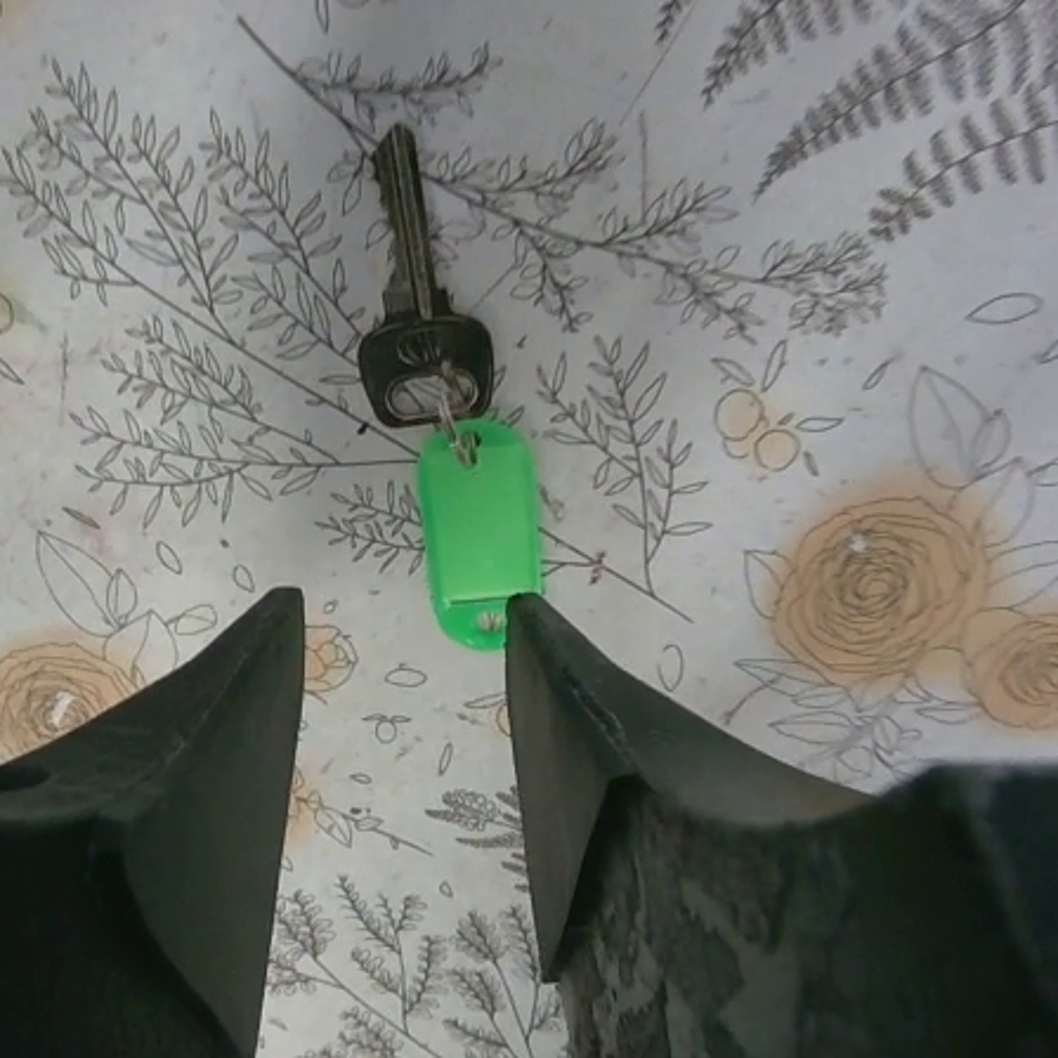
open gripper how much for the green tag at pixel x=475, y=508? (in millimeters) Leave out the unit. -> 21
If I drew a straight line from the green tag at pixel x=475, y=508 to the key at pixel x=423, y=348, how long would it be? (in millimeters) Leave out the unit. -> 31
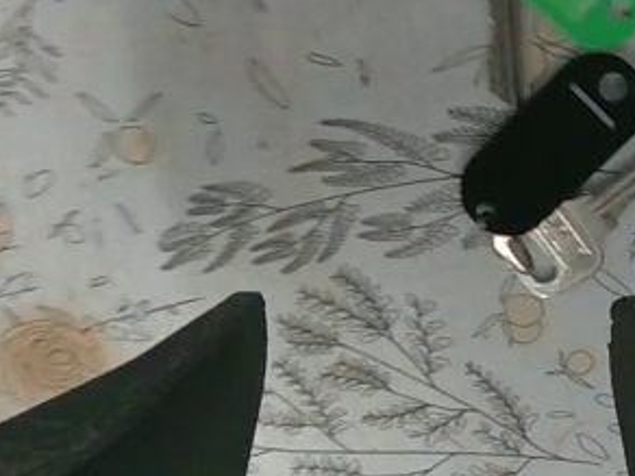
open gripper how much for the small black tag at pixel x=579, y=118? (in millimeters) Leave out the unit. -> 22
